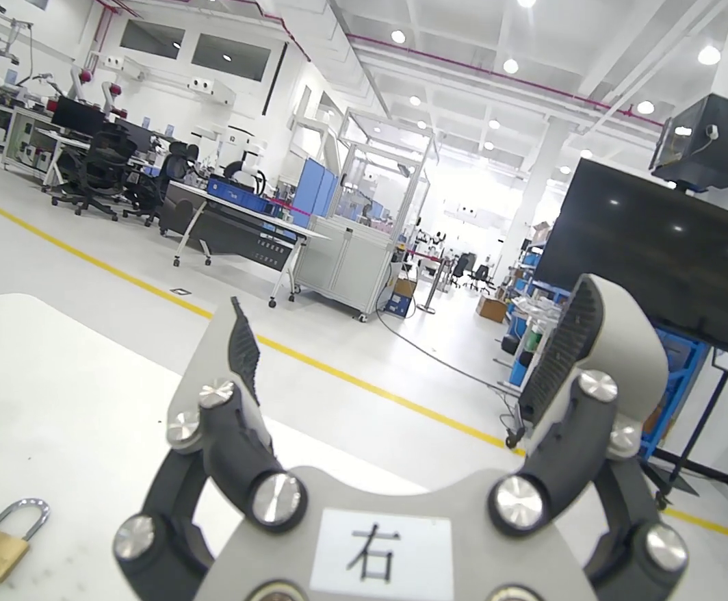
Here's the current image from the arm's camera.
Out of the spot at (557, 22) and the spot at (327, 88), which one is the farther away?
spot at (327, 88)
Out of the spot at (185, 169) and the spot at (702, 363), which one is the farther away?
spot at (185, 169)
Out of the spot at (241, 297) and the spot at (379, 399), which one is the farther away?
spot at (241, 297)
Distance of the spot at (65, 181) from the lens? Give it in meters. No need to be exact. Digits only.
3.5
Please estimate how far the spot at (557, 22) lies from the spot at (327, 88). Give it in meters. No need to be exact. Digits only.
4.0
